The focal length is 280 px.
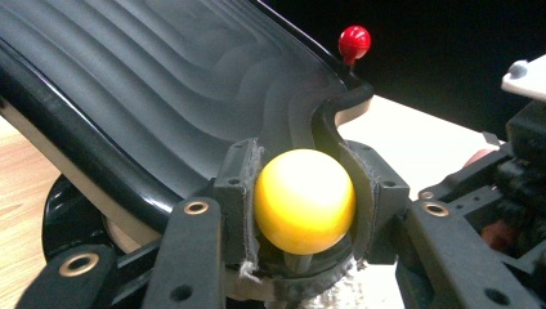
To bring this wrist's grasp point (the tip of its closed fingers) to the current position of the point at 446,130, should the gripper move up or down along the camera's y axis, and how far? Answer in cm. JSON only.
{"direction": "up", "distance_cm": 4.7}

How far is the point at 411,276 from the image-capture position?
0.217 feet

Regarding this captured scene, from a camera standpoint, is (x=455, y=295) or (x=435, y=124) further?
(x=435, y=124)

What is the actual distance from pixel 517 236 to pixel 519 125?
59 mm

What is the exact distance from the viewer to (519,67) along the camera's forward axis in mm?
116

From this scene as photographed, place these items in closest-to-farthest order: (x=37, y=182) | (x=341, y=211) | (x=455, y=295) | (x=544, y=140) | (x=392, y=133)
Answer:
(x=455, y=295) → (x=341, y=211) → (x=544, y=140) → (x=37, y=182) → (x=392, y=133)

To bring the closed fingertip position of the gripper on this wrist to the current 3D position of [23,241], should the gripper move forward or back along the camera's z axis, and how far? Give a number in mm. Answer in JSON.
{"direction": "forward", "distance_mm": 95}

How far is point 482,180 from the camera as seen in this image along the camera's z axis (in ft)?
0.492

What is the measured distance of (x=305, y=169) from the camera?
8.8 centimetres

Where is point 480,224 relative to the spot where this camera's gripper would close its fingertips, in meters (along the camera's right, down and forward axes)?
(0.097, 0.030, 0.030)

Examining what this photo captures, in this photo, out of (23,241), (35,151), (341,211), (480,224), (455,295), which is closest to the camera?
(455,295)

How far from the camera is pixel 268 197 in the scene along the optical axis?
0.084 m

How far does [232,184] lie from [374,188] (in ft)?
0.129

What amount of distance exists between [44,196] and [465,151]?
0.529 metres

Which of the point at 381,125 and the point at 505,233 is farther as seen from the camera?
the point at 381,125

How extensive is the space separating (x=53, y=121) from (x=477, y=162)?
0.685 ft

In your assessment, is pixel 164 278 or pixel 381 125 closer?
pixel 164 278

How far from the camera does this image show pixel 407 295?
6.4 centimetres

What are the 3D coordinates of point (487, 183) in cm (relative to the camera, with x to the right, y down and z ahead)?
(11.8, 1.6, 15.1)

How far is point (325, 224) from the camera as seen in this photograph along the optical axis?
0.263 feet

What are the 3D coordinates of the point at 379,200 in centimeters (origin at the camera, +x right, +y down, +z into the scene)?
(2.9, 1.3, 7.6)

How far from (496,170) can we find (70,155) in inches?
7.86

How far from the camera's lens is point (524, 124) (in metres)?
0.118

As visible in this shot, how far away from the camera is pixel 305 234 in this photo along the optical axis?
3.14 inches

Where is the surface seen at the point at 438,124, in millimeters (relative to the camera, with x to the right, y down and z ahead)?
(296, -53, 493)

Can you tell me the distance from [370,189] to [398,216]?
0.40 inches

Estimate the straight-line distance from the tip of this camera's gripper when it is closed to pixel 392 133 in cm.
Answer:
37.8
